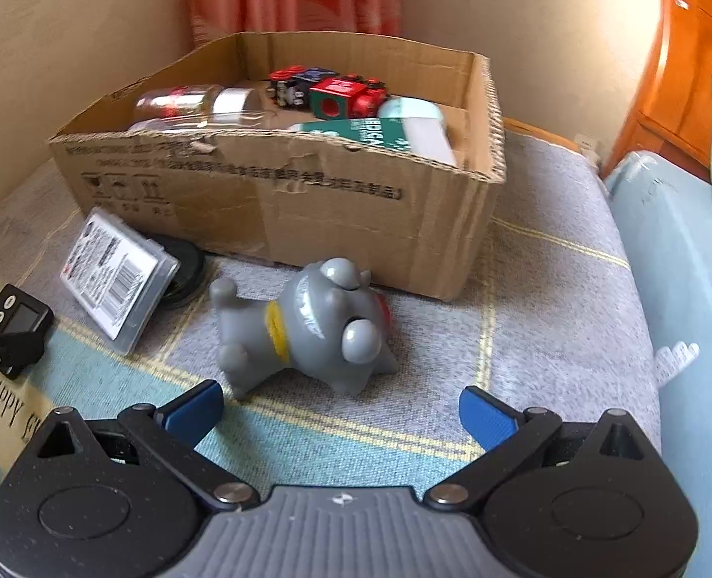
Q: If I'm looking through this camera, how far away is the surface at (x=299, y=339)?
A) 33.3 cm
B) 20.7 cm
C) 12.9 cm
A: C) 12.9 cm
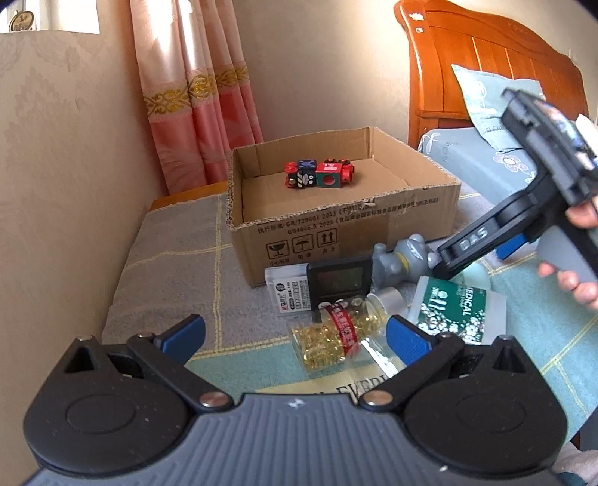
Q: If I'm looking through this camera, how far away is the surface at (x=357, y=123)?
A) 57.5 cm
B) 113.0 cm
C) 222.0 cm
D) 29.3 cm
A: B) 113.0 cm
